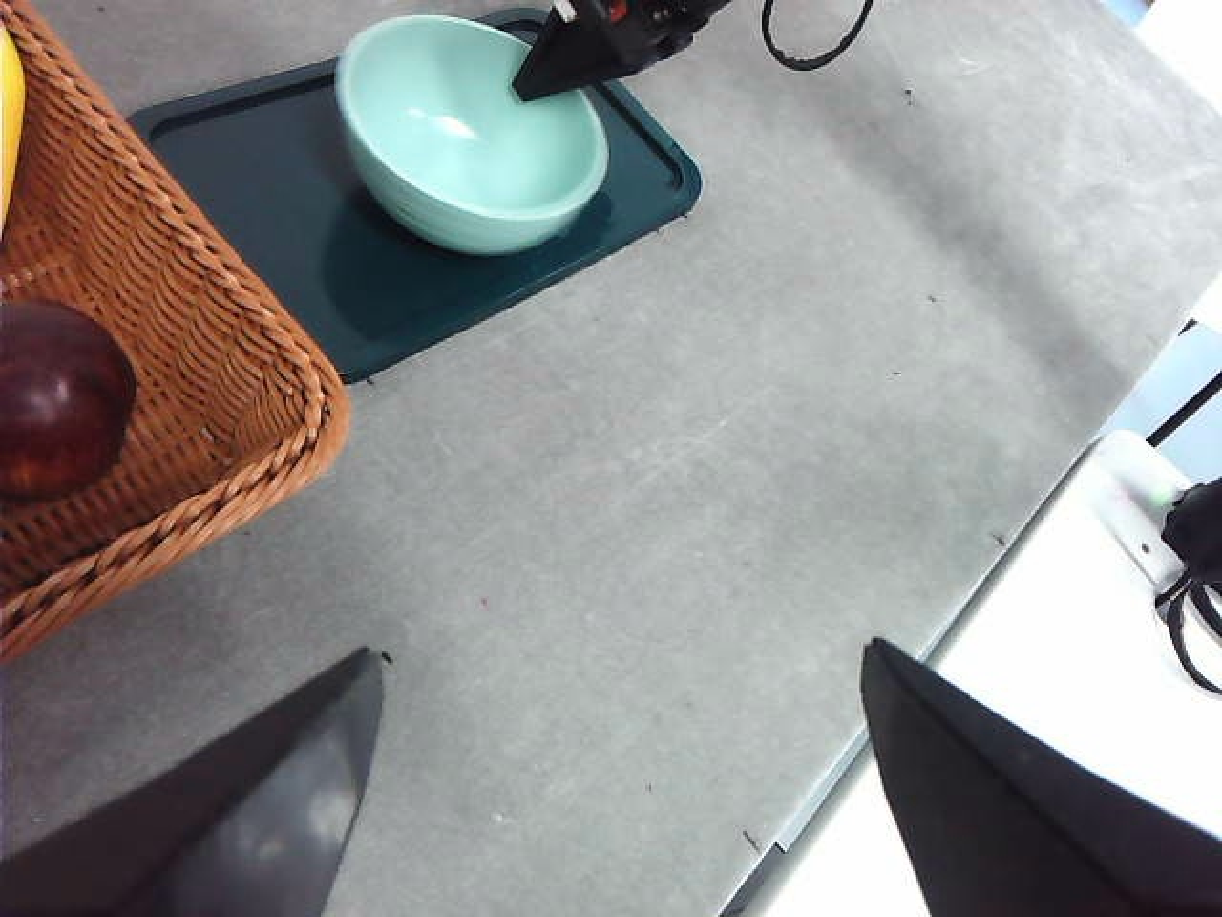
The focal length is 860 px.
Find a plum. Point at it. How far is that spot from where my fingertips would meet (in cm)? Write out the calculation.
Where the fingertips would meet: at (632, 667), depth ≈ 12.3 cm
Plum: at (60, 390), depth ≈ 27.0 cm
Forward = object depth - fingertip depth = 27.0 - 12.3 = 14.7 cm
Right of the fingertips ≈ -17.6 cm
Down from the fingertips ≈ -5.1 cm
Distance = sqrt(forward^2 + right^2 + down^2) = sqrt(14.7^2 + (-17.6)^2 + (-5.1)^2) = 23.5 cm
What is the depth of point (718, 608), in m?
0.388
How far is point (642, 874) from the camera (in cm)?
32.5
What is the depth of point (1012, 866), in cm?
8.3
